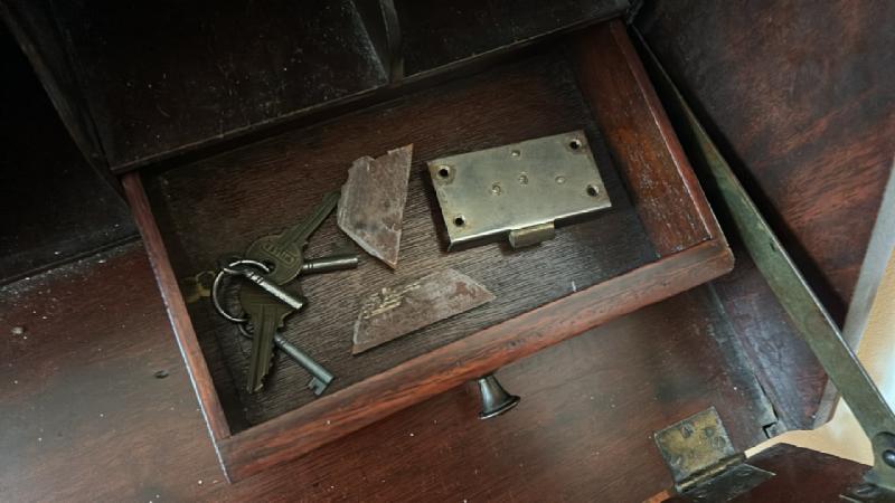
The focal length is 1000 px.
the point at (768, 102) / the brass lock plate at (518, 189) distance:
119 mm
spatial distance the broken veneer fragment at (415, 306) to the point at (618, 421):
118 mm
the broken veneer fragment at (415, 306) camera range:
459 mm
